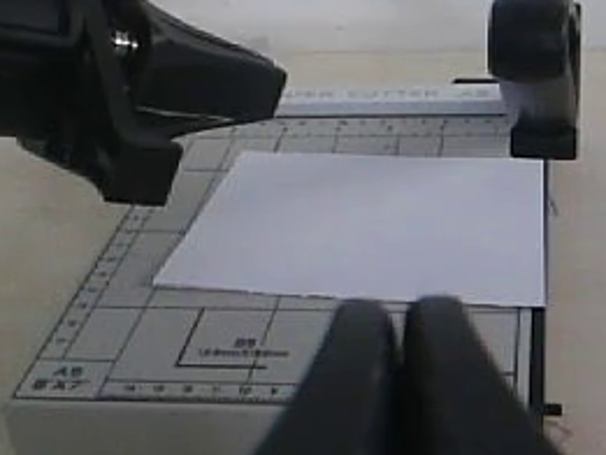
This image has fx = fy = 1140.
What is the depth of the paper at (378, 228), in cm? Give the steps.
Physical size ~ 14.5 cm
Endpoints: (193, 223), (543, 233)
Size in pixels = sqrt((543 - 193)**2 + (233 - 223)**2) = 350 px
Depth = focal length * physical size / size in pixels = 1140 * 14.5 / 350 = 47.2 cm
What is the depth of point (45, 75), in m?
0.370
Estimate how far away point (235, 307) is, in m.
0.423
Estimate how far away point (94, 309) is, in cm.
42.8
